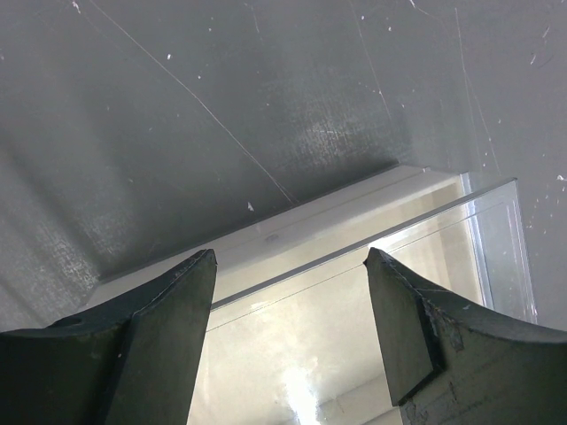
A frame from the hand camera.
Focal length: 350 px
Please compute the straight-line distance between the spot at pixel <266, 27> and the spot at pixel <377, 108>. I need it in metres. 0.093 metres
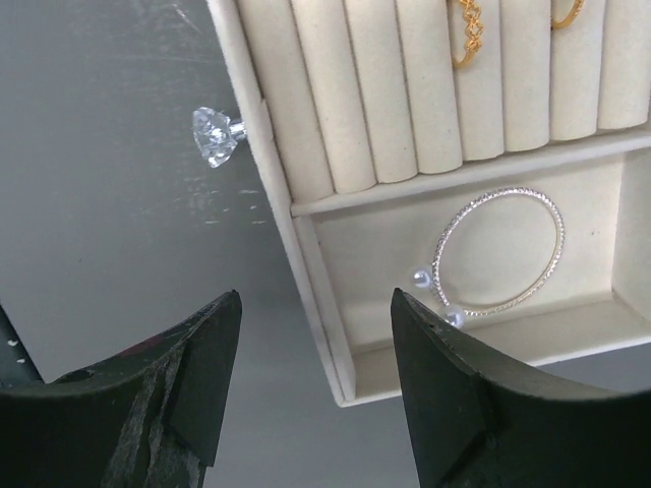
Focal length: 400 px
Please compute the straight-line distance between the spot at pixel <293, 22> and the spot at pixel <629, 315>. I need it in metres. 0.173 metres
